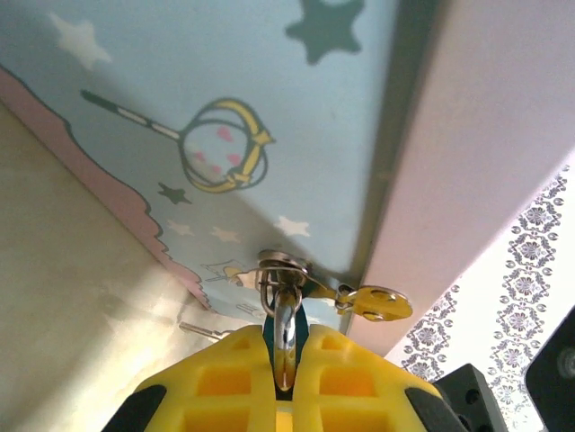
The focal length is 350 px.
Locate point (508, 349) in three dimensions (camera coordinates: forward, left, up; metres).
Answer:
(0.577, -0.374, -0.215)

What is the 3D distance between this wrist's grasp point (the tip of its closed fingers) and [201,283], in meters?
0.04

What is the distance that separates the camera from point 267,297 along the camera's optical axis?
0.09m

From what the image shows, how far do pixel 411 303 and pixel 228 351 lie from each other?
4.3cm

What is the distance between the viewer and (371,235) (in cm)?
6.1

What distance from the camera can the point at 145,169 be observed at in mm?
61

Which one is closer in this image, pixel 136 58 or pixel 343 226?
pixel 136 58

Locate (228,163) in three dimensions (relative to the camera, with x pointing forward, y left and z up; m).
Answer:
(0.053, 0.008, 0.008)

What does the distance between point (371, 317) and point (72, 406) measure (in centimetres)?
7.6

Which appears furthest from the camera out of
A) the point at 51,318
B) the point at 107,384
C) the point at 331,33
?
the point at 107,384

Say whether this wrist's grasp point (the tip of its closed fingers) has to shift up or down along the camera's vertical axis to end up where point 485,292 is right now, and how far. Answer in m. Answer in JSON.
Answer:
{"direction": "down", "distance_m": 0.089}

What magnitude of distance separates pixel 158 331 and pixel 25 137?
7.8cm

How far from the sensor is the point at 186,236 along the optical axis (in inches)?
3.31

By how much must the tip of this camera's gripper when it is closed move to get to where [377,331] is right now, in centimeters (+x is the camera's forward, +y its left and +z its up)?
(1.5, -2.9, 0.0)

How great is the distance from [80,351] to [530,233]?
69.0 cm

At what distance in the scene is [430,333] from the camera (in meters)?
0.60

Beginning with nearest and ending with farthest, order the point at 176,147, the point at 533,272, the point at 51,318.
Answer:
the point at 176,147 < the point at 51,318 < the point at 533,272

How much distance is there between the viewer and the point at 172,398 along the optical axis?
60 millimetres

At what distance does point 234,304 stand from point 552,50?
0.12 meters

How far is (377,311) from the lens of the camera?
84mm

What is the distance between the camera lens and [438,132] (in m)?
0.04

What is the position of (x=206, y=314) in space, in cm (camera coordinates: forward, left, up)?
(15.5, 3.3, -4.2)

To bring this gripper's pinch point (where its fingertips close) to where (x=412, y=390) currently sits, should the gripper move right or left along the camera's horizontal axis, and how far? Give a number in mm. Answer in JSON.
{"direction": "right", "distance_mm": 23}

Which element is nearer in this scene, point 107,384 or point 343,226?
point 343,226

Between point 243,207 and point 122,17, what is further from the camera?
point 243,207

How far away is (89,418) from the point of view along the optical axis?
92 mm
